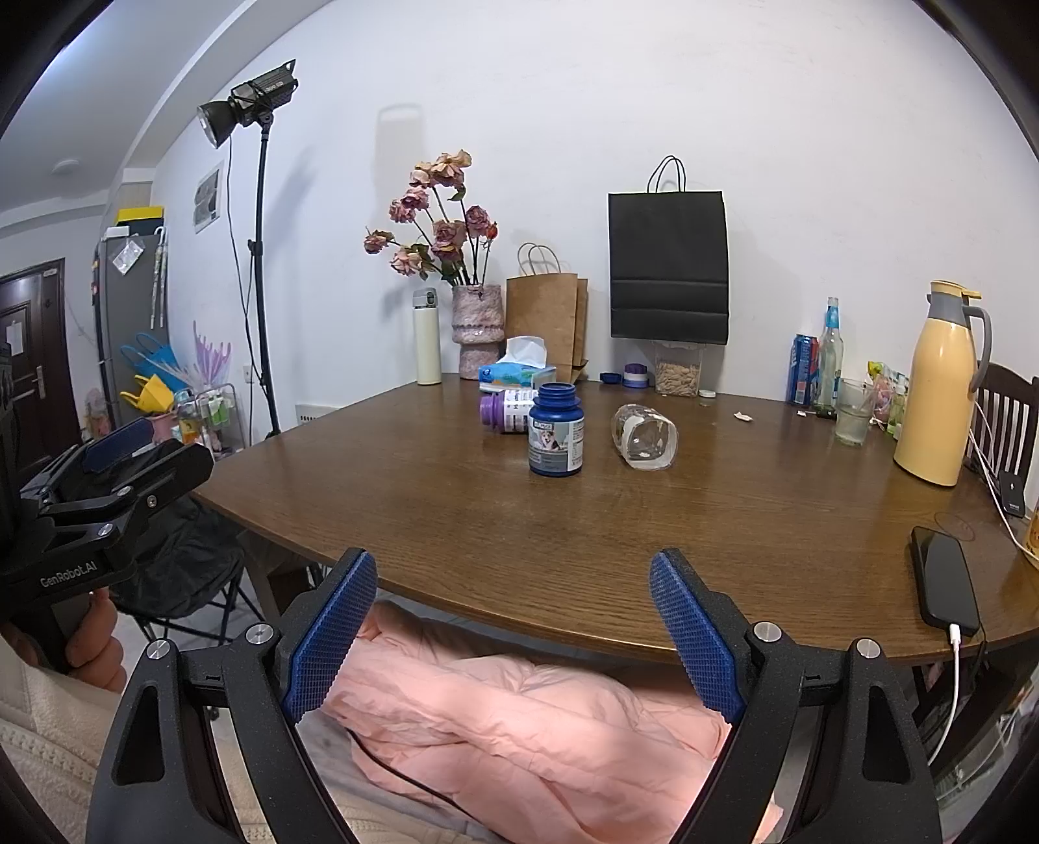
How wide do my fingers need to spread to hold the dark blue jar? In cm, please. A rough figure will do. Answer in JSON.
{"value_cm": 6}
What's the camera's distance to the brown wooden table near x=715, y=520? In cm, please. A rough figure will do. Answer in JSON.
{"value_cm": 34}
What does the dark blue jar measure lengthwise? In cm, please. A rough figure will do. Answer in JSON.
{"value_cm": 10}
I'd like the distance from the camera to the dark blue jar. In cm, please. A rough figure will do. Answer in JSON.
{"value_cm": 43}
